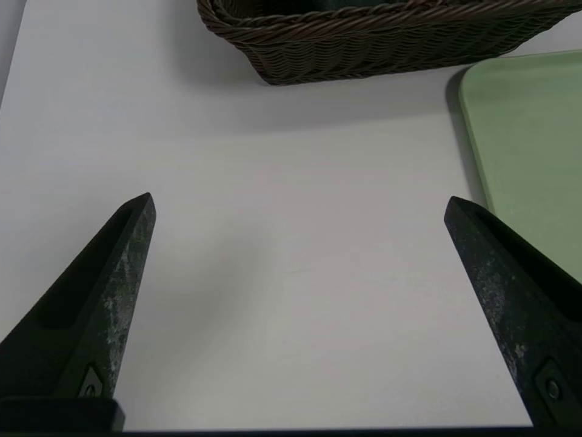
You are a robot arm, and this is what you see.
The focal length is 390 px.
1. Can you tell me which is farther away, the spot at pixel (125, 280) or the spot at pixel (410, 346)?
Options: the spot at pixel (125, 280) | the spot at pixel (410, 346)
the spot at pixel (410, 346)
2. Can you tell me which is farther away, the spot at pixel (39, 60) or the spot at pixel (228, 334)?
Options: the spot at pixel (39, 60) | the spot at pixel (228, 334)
the spot at pixel (39, 60)
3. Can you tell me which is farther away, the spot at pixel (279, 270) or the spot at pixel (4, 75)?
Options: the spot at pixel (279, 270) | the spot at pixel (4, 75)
the spot at pixel (4, 75)
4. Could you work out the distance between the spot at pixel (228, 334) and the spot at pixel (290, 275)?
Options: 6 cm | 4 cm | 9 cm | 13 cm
6 cm
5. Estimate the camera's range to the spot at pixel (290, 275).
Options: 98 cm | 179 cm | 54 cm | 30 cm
30 cm
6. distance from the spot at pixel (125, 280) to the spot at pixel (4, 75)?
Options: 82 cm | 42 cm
42 cm
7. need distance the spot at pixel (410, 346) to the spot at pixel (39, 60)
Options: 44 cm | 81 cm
44 cm
